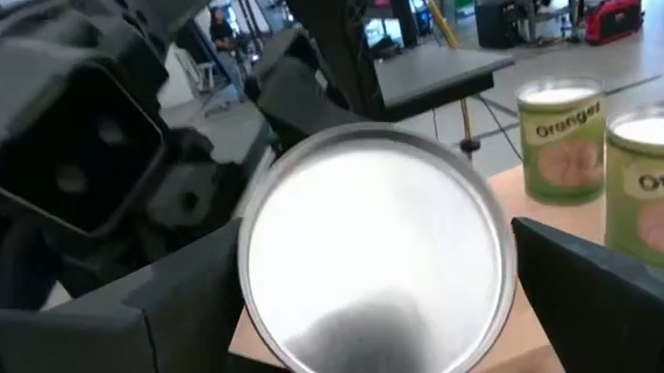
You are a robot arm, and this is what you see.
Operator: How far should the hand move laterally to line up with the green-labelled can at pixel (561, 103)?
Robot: right 6.0 inches
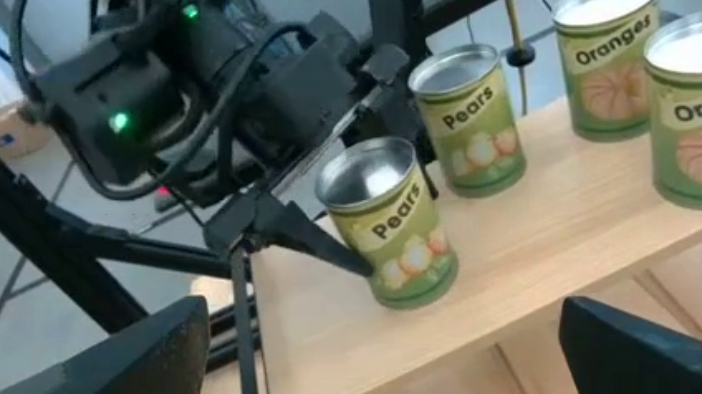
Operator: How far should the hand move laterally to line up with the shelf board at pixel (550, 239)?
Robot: right 5.2 inches
